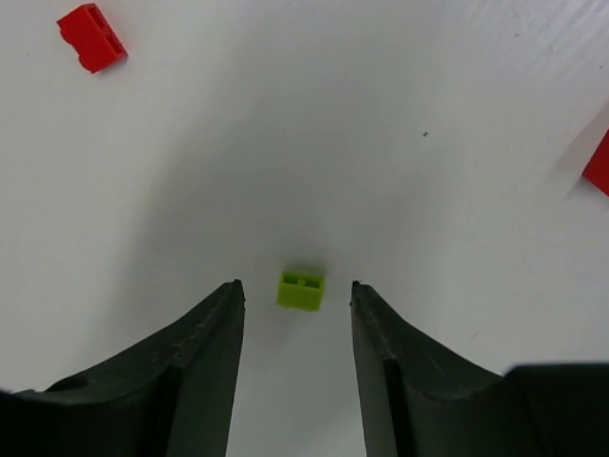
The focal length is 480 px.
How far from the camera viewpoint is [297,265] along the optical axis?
172 millimetres

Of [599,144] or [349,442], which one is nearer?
[599,144]

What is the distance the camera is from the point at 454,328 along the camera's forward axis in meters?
0.18

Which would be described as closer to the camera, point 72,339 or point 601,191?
point 601,191

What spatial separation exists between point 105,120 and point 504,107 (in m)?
0.12

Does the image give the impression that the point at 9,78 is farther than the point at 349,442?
No

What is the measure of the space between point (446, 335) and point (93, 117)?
5.76 inches

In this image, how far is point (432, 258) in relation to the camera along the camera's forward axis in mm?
167

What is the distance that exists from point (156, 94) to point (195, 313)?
7.1cm

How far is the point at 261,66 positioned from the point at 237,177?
36 mm

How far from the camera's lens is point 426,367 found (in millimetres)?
81

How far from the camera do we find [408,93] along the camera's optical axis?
0.463ft

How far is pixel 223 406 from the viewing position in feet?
0.38

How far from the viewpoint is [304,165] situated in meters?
0.15

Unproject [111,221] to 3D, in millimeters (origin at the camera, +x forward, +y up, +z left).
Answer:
(169, 3, 68)

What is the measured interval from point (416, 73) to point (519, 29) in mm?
30

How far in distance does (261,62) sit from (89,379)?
0.10m

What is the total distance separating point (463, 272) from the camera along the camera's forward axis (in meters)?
0.17

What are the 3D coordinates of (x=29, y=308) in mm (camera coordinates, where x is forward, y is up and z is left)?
(191, -32, 109)

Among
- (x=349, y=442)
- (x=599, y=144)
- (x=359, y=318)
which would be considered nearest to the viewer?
(x=359, y=318)

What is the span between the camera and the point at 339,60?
0.14 metres

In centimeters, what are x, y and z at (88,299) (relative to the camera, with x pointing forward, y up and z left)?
(18.6, -2.7, 8.4)

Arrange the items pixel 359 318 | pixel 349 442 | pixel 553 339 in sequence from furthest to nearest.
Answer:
pixel 349 442
pixel 553 339
pixel 359 318
